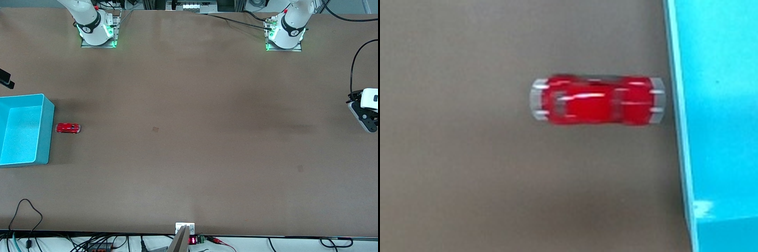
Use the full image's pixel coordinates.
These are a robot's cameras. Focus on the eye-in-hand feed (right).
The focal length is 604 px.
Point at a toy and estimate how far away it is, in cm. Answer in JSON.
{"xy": [597, 102], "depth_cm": 53.1}
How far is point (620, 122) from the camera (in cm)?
54.7
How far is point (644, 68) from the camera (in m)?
0.566
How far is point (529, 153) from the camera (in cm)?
58.1
